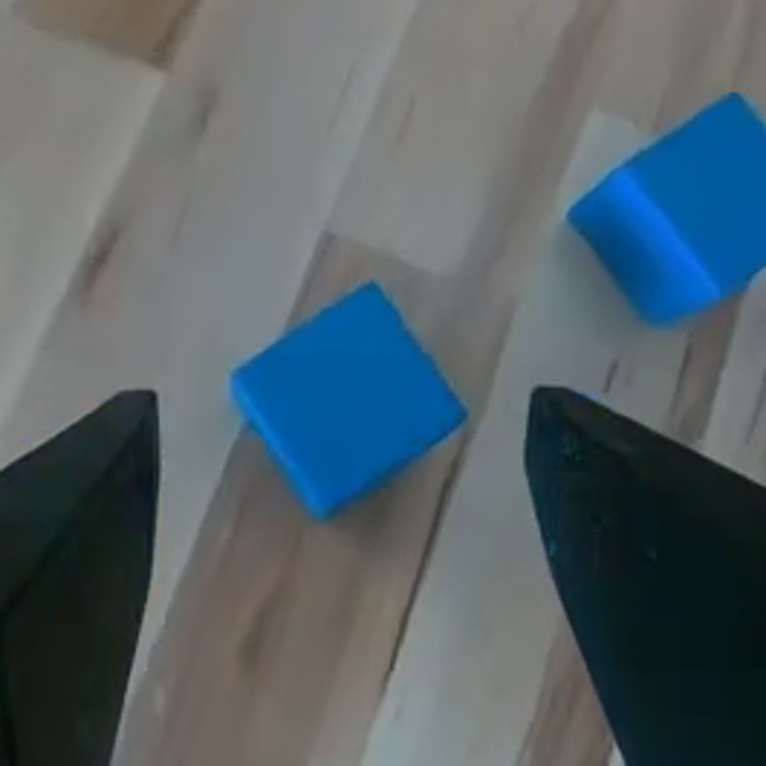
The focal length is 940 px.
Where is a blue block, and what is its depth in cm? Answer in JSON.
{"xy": [351, 406], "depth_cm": 15.9}
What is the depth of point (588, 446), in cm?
8.9
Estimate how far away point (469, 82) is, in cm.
20.8
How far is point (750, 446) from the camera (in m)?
0.191
